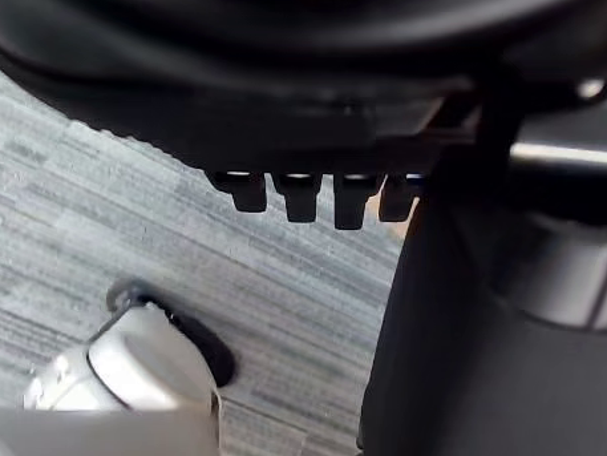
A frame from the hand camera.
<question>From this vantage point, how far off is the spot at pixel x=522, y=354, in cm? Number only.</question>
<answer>4.5</answer>
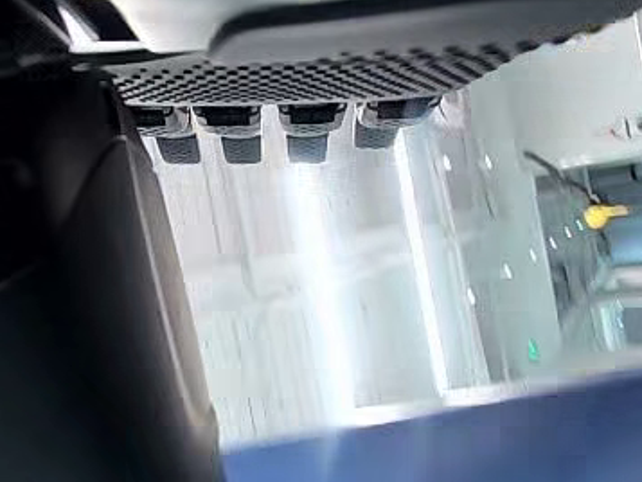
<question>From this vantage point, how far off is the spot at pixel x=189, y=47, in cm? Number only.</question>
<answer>6.2</answer>
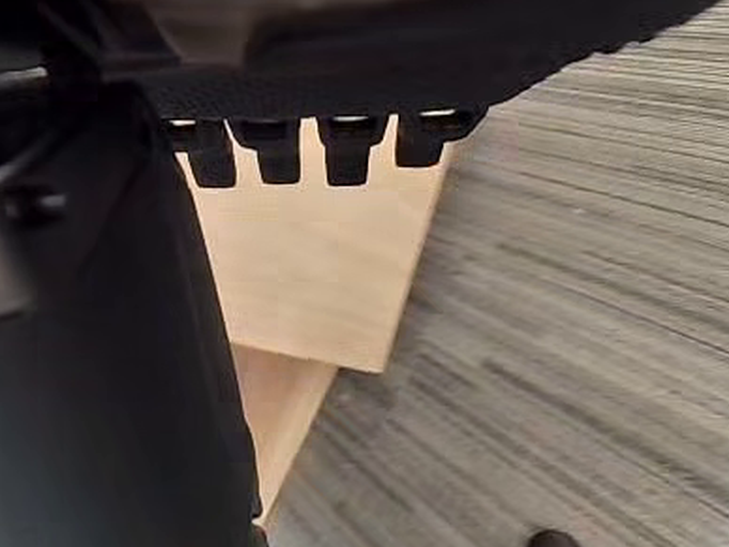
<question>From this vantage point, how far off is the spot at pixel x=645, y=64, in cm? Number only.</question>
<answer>75.4</answer>
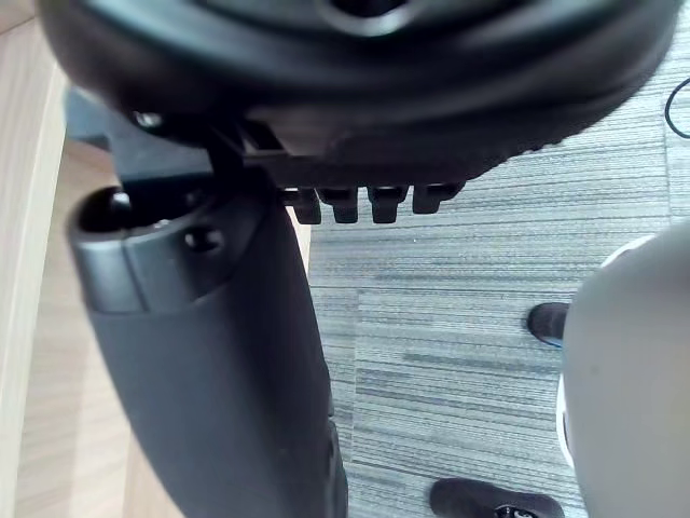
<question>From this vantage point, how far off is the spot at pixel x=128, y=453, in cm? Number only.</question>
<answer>68.7</answer>
